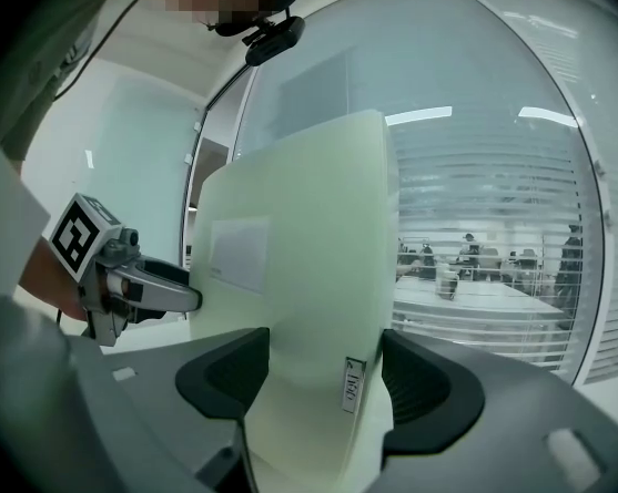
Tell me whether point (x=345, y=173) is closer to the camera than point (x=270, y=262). Yes
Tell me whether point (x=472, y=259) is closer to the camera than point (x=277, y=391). No
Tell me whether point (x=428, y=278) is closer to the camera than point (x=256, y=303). No
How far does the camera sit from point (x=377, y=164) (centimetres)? Roughly 6.9 cm
